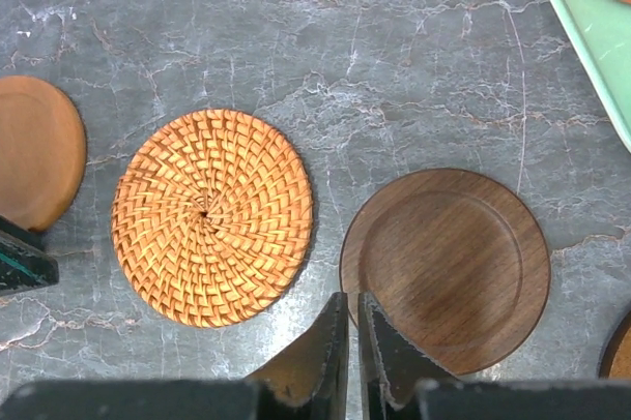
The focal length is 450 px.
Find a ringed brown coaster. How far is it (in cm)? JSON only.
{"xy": [211, 206], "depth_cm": 21.8}
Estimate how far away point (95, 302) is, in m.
0.235
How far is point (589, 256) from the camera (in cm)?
18.8
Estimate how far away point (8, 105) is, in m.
0.247
